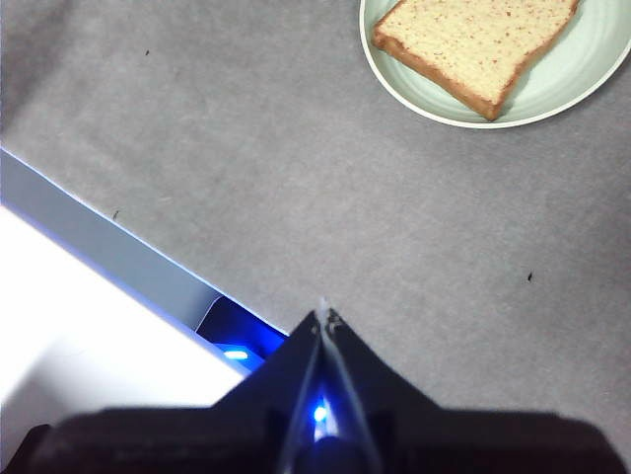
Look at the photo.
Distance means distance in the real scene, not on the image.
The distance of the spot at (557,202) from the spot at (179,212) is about 302 mm.
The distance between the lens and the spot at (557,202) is 321 mm.
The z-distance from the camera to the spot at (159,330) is 373 mm.
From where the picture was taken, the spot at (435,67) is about 332 mm away.
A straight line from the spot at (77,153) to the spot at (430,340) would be 361 mm long.
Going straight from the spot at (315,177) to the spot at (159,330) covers 183 mm.
